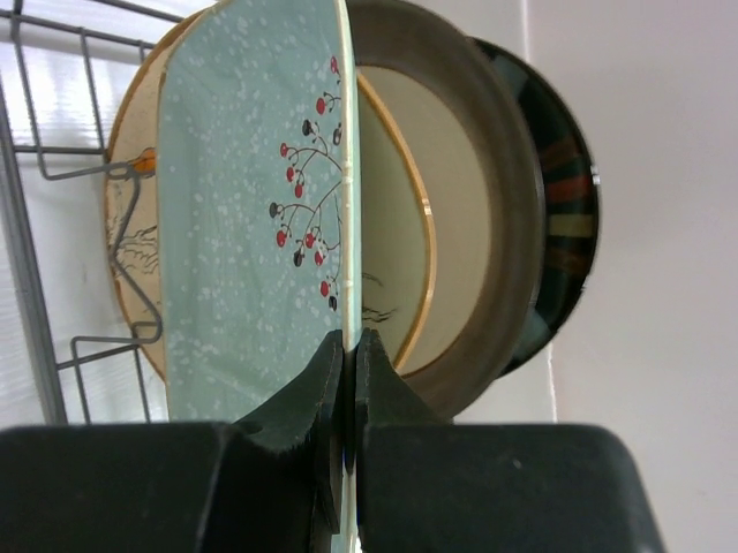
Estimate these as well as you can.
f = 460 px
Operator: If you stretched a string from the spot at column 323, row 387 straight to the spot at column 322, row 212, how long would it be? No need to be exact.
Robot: 91 millimeters.
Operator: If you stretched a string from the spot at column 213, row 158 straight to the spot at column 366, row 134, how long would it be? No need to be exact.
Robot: 75 millimeters.
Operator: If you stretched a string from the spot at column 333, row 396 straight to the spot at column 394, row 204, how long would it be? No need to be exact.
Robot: 92 millimeters.
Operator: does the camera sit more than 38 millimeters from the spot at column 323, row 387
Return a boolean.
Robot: True
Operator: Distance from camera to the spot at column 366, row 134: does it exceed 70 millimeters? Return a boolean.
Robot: True
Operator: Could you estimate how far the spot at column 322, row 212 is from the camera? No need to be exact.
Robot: 171 millimeters.
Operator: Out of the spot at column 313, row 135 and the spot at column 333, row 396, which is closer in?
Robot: The spot at column 333, row 396.
